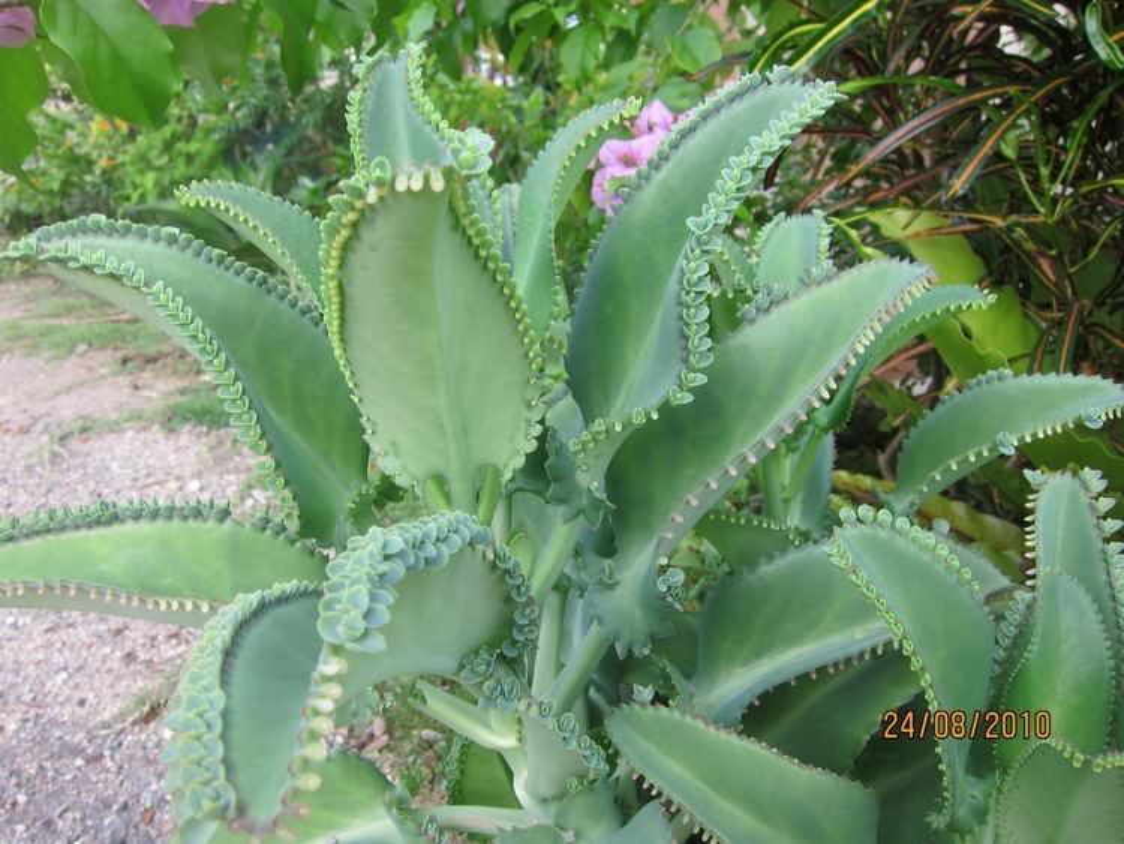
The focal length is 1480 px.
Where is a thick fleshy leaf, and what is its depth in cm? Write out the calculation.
Position in the image: (736, 426)
Endpoints: (592, 603), (877, 261)
Span in the image = sqrt((877 - 592)^2 + (603 - 261)^2) = 445 px
Actual span: about 16.8 cm
Depth = focal length * actual span / span in the image = 1480 * 16.8 / 445 = 55.9 cm
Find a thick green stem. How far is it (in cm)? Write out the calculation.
Position in the image: (547, 643)
Endpoints: (540, 696), (555, 592)
Span in the image = sqrt((555 - 540)^2 + (696 - 592)^2) = 105 px
Actual span: about 4.3 cm
Depth = focal length * actual span / span in the image = 1480 * 4.3 / 105 = 60.6 cm
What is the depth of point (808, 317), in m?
0.556
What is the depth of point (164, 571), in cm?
50.9
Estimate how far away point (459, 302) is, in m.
0.486
